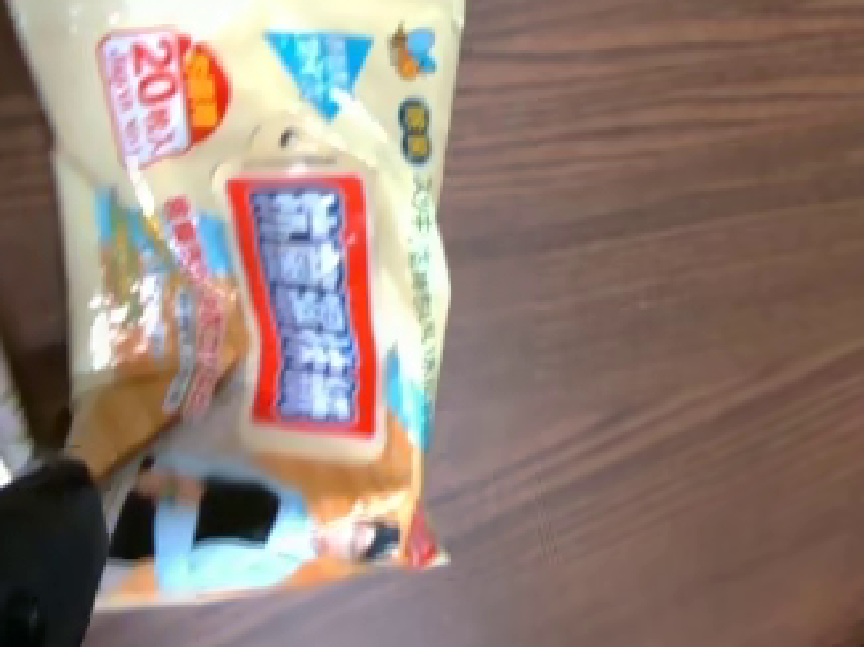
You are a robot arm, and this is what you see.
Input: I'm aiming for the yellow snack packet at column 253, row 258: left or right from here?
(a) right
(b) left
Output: b
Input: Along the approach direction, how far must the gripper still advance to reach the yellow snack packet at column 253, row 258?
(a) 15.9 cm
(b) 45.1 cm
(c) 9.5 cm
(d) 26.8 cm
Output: a
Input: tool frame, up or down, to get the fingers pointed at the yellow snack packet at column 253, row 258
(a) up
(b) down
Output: b
